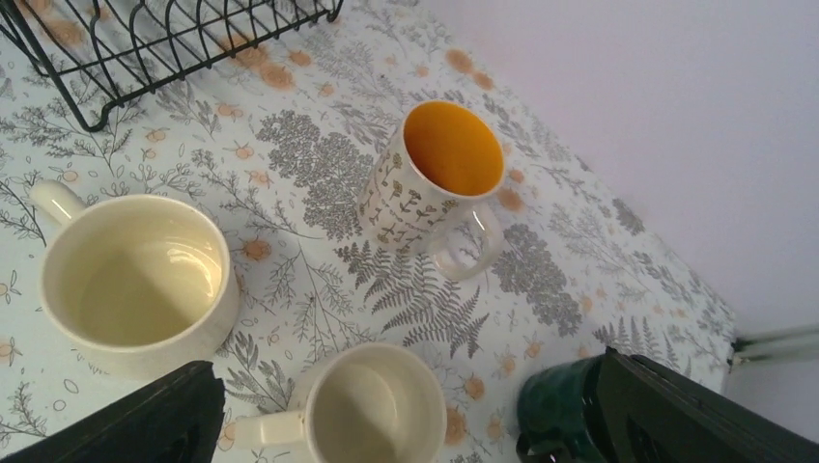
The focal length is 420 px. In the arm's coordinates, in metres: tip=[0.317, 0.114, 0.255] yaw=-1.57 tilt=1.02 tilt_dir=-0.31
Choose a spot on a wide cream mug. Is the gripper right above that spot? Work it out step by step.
Wide cream mug: pixel (365, 415)
Spot straight below the gripper: (290, 428)
Error right in the picture ≈ 0.065 m
Error up in the picture ≈ 0.016 m
Picture right, in the arm's axes = (cos(yaw), sin(yaw)) = (cos(-1.57), sin(-1.57)) = (0.001, -1.000)
Picture up, in the arm's axes = (-sin(yaw), cos(yaw)) = (1.000, 0.001)
Move = error right × picture right + error up × picture up = 0.065 × (0.001, -1.000) + 0.016 × (1.000, 0.001) = (0.016, -0.065) m
Target = tip + move = (0.317, 0.114) + (0.016, -0.065) = (0.333, 0.049) m
Length of the move = √(0.016² + (-0.065)²) = 0.067 m
Lined up (within 0.02 m)? 0.067 ≥ 0.02, so no
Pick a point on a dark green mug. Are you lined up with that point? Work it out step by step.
Dark green mug: pixel (564, 433)
Spot straight below the gripper: (290, 428)
Error right in the picture ≈ 0.198 m
Error up in the picture ≈ 0.003 m
Picture right, in the arm's axes = (cos(yaw), sin(yaw)) = (cos(-1.57), sin(-1.57)) = (0.001, -1.000)
Picture up, in the arm's axes = (-sin(yaw), cos(yaw)) = (1.000, 0.001)
Move = error right × picture right + error up × picture up = 0.198 × (0.001, -1.000) + 0.003 × (1.000, 0.001) = (0.003, -0.198) m
Target = tip + move = (0.317, 0.114) + (0.003, -0.198) = (0.320, -0.084) m
Length of the move = √(0.003² + (-0.198)²) = 0.198 m
Lined up (within 0.02 m)? 0.198 ≥ 0.02, so no
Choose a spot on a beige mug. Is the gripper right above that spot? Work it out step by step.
Beige mug: pixel (416, 193)
Spot straight below the gripper: (290, 428)
Error right in the picture ≈ 0.058 m
Error up in the picture ≈ 0.151 m
Picture right, in the arm's axes = (cos(yaw), sin(yaw)) = (cos(-1.57), sin(-1.57)) = (0.001, -1.000)
Picture up, in the arm's axes = (-sin(yaw), cos(yaw)) = (1.000, 0.001)
Move = error right × picture right + error up × picture up = 0.058 × (0.001, -1.000) + 0.151 × (1.000, 0.001) = (0.151, -0.058) m
Target = tip + move = (0.317, 0.114) + (0.151, -0.058) = (0.468, 0.056) m
Length of the move = √(0.151² + (-0.058)²) = 0.162 m
Lined up (within 0.02 m)? 0.162 ≥ 0.02, so no
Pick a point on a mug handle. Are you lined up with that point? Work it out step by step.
Mug handle: pixel (52, 197)
Spot straight below the gripper: (290, 428)
Error right in the picture ≈ -0.149 m
Error up in the picture ≈ 0.112 m
Picture right, in the arm's axes = (cos(yaw), sin(yaw)) = (cos(-1.57), sin(-1.57)) = (0.001, -1.000)
Picture up, in the arm's axes = (-sin(yaw), cos(yaw)) = (1.000, 0.001)
Move = error right × picture right + error up × picture up = -0.149 × (0.001, -1.000) + 0.112 × (1.000, 0.001) = (0.112, 0.149) m
Target = tip + move = (0.317, 0.114) + (0.112, 0.149) = (0.429, 0.263) m
Length of the move = √(0.112² + 0.149²) = 0.186 m
Lined up (within 0.02 m)? 0.186 ≥ 0.02, so no
